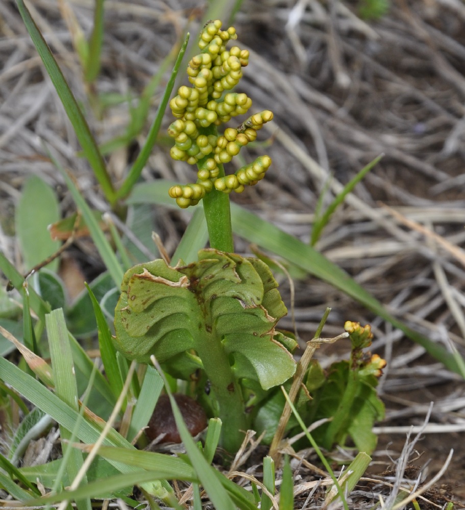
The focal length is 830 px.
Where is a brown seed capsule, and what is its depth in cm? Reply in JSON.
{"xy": [168, 418], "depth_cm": 13.7}
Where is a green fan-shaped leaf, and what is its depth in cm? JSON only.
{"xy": [206, 314], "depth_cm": 11.7}
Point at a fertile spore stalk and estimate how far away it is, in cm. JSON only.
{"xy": [204, 131], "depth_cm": 11.0}
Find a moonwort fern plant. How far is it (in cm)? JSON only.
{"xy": [224, 283], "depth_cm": 11.3}
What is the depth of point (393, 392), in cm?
17.7
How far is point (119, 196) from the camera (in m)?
0.181
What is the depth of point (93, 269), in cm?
19.4
